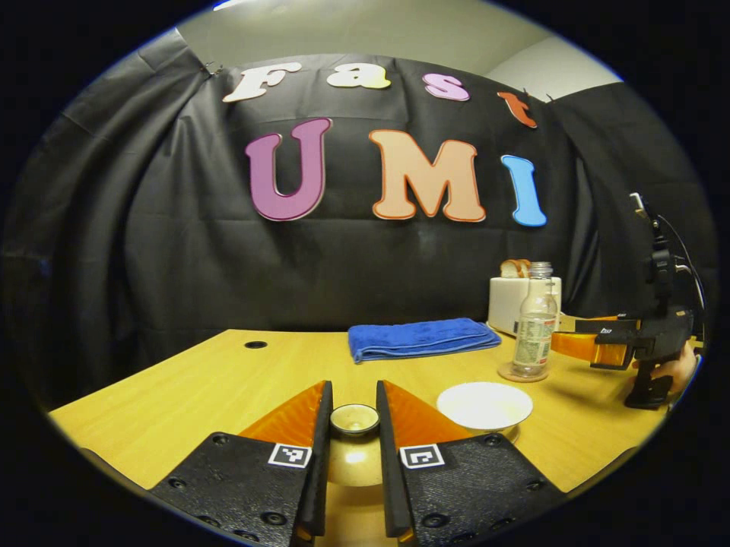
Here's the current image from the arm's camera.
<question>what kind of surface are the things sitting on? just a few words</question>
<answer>a light wooden table</answer>
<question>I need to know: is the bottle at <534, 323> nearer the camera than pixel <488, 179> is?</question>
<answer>Yep.</answer>
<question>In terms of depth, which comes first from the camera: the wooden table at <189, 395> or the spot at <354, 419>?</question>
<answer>The spot at <354, 419>.</answer>
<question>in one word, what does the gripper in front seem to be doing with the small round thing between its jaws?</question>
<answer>grasping</answer>
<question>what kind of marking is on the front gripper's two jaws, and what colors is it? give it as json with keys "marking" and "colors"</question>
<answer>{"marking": "square fiducial tags", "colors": ["black", "white"]}</answer>
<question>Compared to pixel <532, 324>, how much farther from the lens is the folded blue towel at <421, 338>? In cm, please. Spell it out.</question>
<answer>Twenty-four centimetres.</answer>
